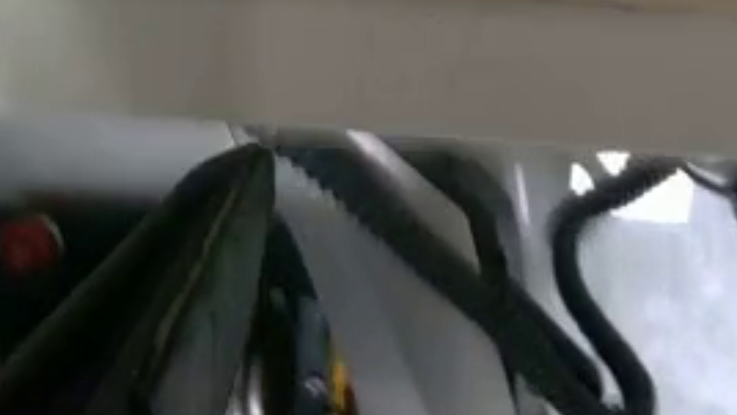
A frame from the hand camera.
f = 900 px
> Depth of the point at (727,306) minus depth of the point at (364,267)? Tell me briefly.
23.8 cm behind.
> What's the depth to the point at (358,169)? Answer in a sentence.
The depth is 42.4 cm.
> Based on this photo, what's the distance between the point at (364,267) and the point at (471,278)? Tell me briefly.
Looks like 5.4 cm.
